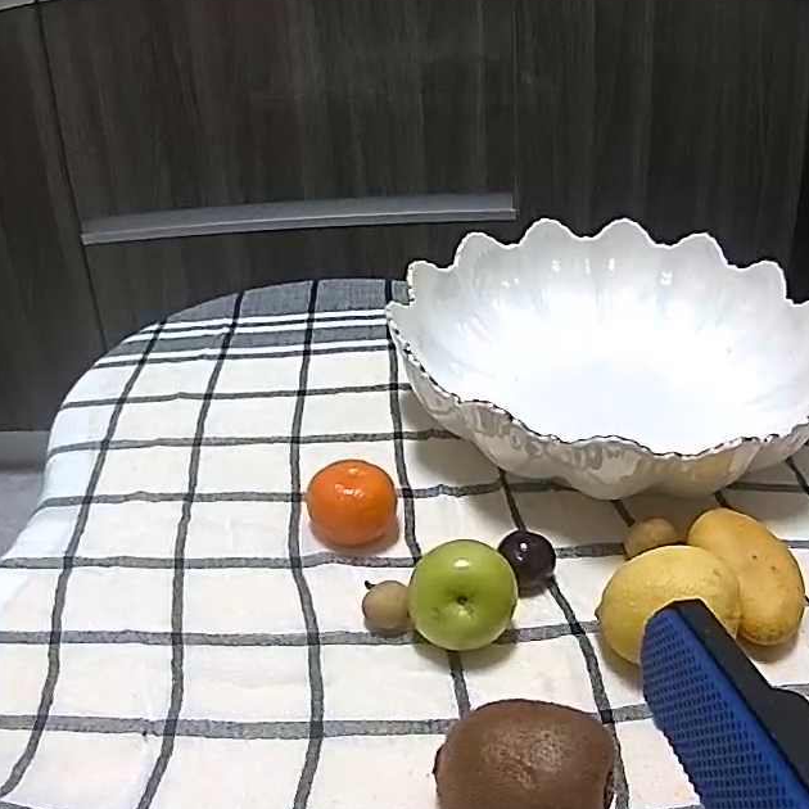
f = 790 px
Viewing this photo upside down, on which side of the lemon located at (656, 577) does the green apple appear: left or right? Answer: Right.
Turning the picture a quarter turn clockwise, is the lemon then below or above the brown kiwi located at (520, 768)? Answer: Below.
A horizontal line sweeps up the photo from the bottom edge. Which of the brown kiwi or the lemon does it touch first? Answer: The brown kiwi.
